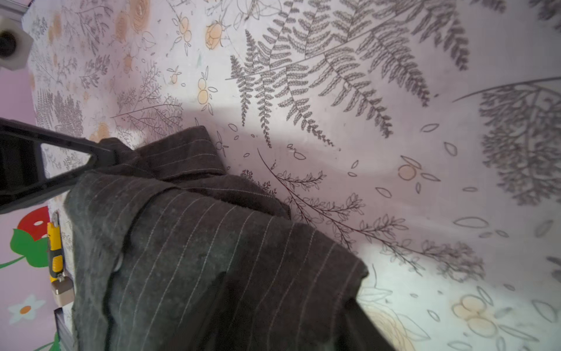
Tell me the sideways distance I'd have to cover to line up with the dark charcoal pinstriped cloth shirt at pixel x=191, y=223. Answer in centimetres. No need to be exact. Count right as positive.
-4
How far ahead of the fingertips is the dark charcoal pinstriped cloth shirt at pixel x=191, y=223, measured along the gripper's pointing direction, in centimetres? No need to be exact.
2
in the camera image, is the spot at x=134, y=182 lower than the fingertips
no
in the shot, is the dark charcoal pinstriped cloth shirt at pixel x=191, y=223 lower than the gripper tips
no
